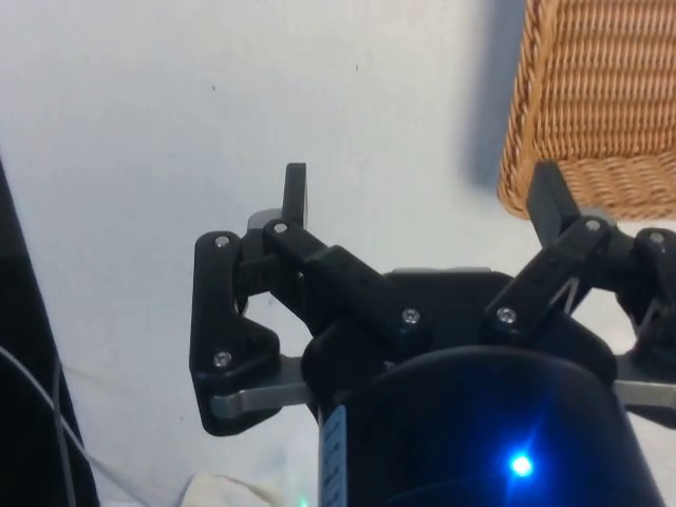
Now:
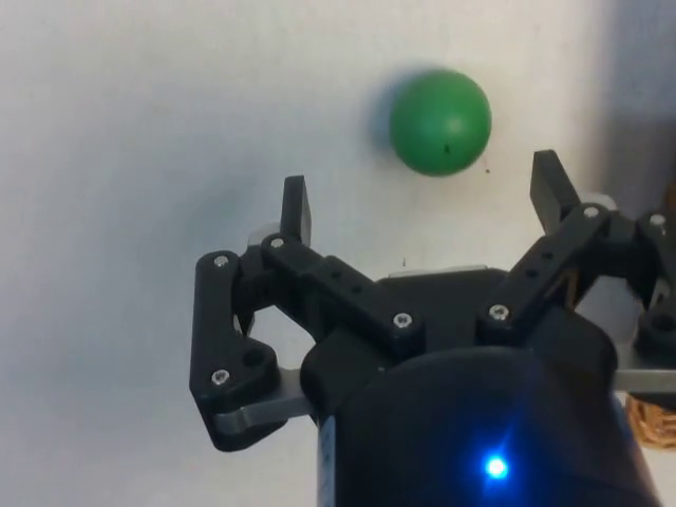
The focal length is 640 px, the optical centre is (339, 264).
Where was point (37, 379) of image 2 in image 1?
[91, 142]
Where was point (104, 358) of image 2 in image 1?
[140, 129]
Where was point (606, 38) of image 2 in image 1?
out of view
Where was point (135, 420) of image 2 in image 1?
[157, 190]
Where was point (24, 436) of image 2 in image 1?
[74, 195]
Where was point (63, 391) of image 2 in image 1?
[108, 156]
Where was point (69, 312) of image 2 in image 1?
[121, 84]
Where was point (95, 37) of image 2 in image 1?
out of view
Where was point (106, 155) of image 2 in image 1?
out of view
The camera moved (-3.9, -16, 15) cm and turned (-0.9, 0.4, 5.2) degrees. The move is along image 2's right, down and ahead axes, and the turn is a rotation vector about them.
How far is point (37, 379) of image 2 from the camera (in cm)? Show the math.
Same point in image 1: (91, 142)
Lens distortion: small
Corrected for the turn = (91, 142) rotated by (0.9, -0.4, -5.2) degrees = (75, 155)
Shift in y = 155 − 379 = -224 px
Pixels from centre = 155 − 264 = -109 px
Depth = (focal length × move down − pixels from centre × move ahead) / shift = (640 × (-16) − (-109) × 15) / (-224) = (-10240 − (-1635)) / (-224) = -8605 / (-224) = 38.4 cm
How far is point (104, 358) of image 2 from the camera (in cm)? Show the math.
Same point in image 1: (140, 129)
Lens distortion: small
Corrected for the turn = (140, 129) rotated by (0.9, -0.4, -5.2) degrees = (122, 137)
Shift in y = 137 − 358 = -221 px
Pixels from centre = 137 − 264 = -127 px
Depth = (focal length × move down − pixels from centre × move ahead) / shift = (640 × (-16) − (-127) × 15) / (-221) = (-10240 − (-1905)) / (-221) = -8335 / (-221) = 37.7 cm
